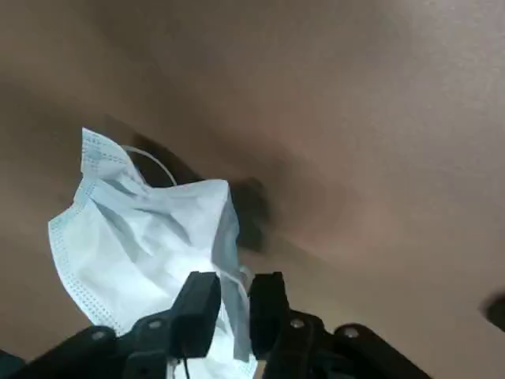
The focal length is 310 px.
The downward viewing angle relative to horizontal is 55 degrees.
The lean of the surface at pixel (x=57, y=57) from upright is 90 degrees.
